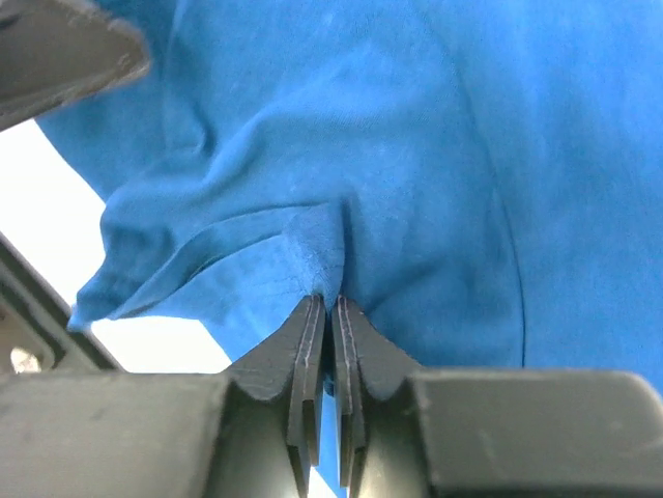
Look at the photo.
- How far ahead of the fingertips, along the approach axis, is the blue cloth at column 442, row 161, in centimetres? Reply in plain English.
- Roughly 2.3 centimeters.
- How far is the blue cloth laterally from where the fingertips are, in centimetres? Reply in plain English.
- Close to 3.9 centimeters to the right.
